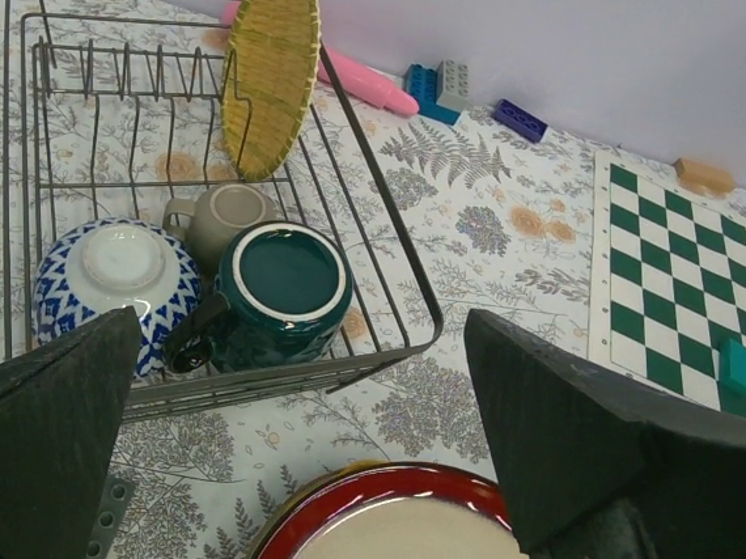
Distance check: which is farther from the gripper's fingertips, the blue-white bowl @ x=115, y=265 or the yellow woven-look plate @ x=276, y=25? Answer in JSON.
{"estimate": "yellow woven-look plate"}
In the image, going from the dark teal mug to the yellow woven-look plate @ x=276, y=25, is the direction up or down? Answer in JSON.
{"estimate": "up"}
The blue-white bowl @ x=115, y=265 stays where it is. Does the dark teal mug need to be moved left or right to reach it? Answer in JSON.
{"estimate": "left"}
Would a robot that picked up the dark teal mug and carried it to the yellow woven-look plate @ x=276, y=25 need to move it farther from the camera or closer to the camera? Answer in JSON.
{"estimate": "farther"}
